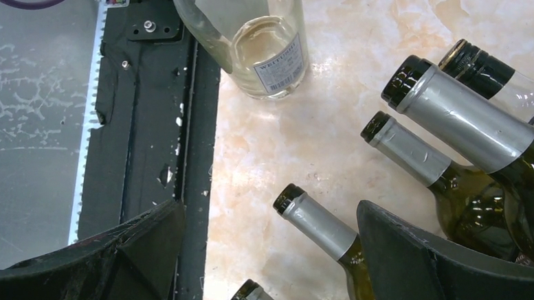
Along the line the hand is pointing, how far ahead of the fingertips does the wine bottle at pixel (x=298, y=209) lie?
approx. 4.8 centimetres

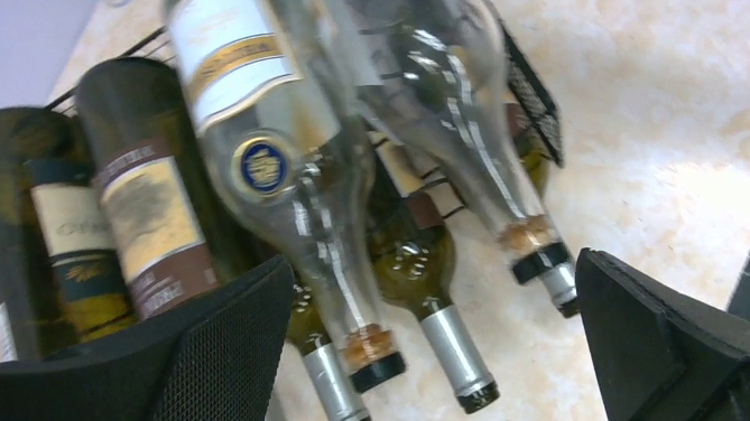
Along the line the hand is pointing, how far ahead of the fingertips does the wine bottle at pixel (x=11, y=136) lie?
approx. 15.1 centimetres

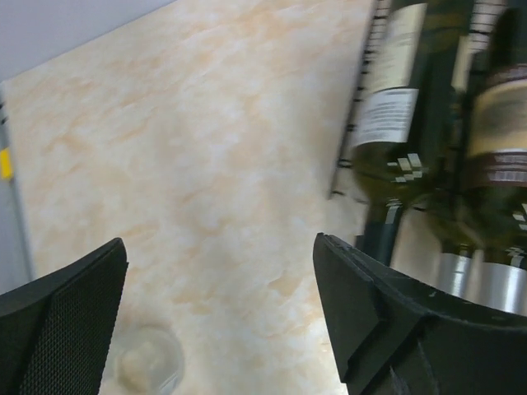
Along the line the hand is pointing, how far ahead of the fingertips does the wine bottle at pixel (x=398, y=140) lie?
approx. 12.3 centimetres

